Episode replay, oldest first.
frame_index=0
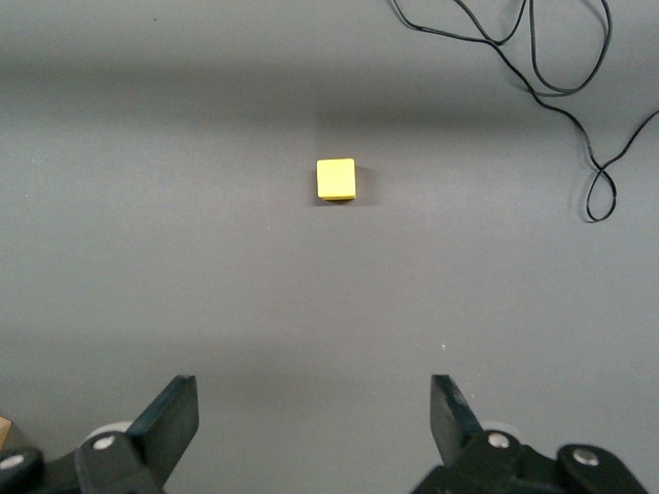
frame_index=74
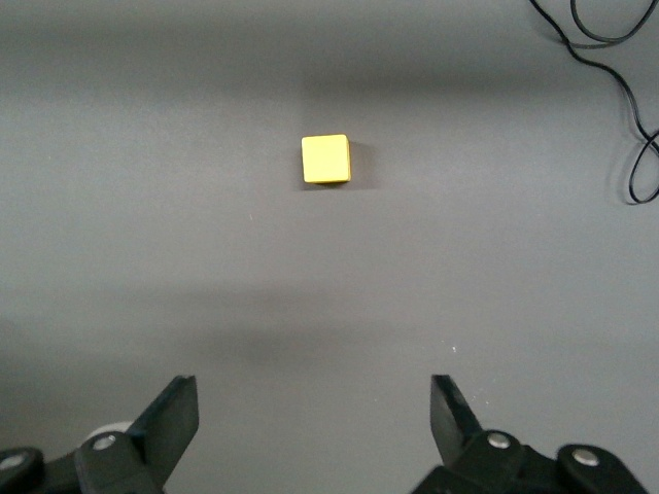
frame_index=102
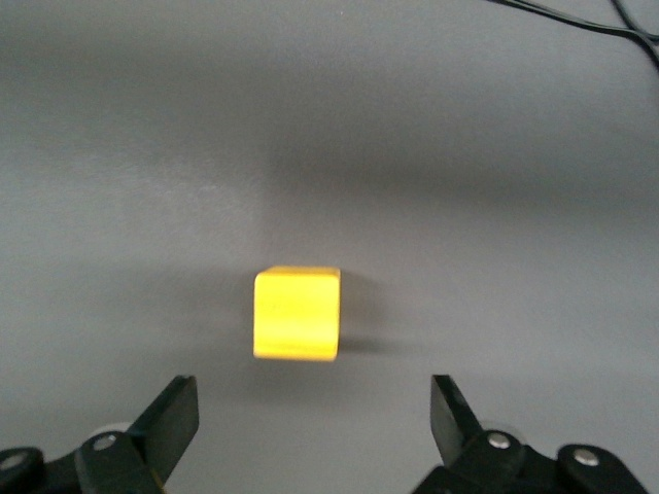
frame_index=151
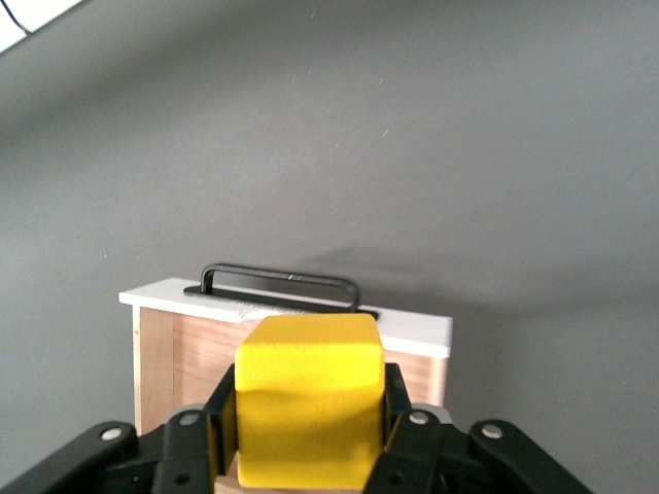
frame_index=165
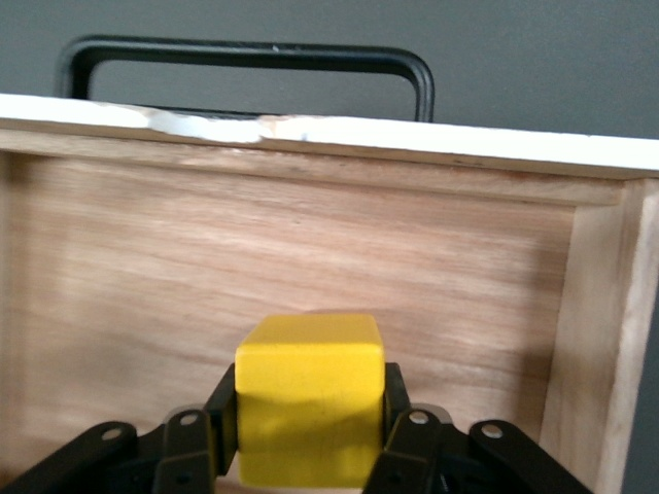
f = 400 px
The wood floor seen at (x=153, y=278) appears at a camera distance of 0.212 m.
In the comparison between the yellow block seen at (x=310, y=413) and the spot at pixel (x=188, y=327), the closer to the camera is the yellow block seen at (x=310, y=413).
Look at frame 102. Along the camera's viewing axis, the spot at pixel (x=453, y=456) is 0.117 m out.
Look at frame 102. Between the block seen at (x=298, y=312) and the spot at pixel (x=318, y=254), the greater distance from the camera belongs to the spot at pixel (x=318, y=254).
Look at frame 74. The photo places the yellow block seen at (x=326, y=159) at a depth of 0.445 m.
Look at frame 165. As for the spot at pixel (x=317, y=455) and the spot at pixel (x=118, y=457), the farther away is the spot at pixel (x=317, y=455).
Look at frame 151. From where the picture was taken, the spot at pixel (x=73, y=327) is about 0.665 m away.
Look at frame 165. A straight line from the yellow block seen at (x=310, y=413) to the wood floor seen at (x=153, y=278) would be 0.125 m long.
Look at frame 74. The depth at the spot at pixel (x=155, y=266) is 0.525 m.
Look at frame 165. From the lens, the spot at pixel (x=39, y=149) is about 0.184 m away.
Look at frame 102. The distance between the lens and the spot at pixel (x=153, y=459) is 0.116 m.
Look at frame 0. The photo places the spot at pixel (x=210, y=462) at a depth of 0.604 m.
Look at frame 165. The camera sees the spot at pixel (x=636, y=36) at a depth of 0.252 m.
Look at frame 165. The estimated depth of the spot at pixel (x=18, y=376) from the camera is 0.230 m.
